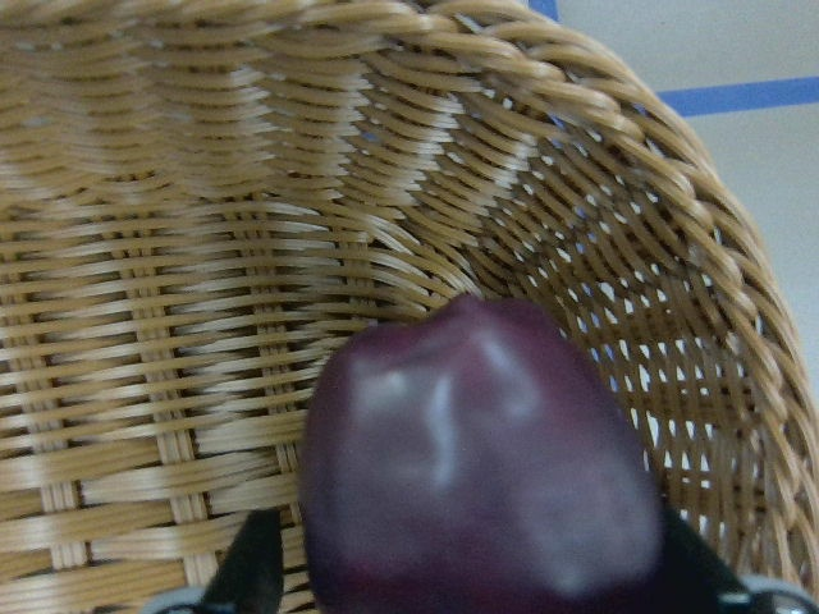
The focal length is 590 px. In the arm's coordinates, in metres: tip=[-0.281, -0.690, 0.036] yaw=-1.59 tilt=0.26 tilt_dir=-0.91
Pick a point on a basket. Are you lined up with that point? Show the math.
Basket: at (243, 179)
Going straight down, the gripper lands at: (457, 525)
Error right in the image ≈ -0.057 m
Error up in the image ≈ 0.096 m
Image right, in the arm's axes = (cos(yaw), sin(yaw)) = (cos(-1.59), sin(-1.59)) = (-0.019, -1.000)
Image up, in the arm's axes = (-sin(yaw), cos(yaw)) = (1.000, -0.019)
Move = error right × image right + error up × image up = -0.057 × (-0.019, -1.000) + 0.096 × (1.000, -0.019) = (0.097, 0.055) m
New position = tip + move = (-0.281, -0.690) + (0.097, 0.055) = (-0.184, -0.635) m
Distance to move = √(0.097² + 0.055²) = 0.112 m
Lined up (within 0.02 m)? 0.112 ≥ 0.02, so no
